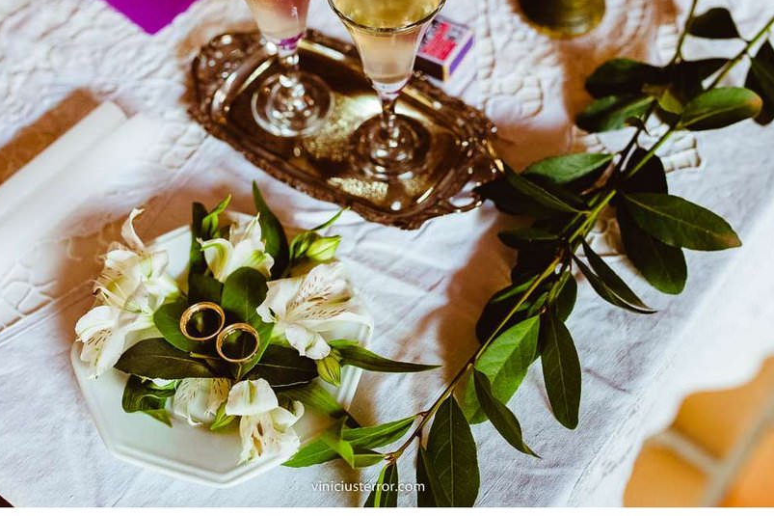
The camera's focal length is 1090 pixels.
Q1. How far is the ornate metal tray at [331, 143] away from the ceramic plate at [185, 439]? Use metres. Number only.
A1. 0.203

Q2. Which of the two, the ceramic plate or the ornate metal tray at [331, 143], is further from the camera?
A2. ornate metal tray

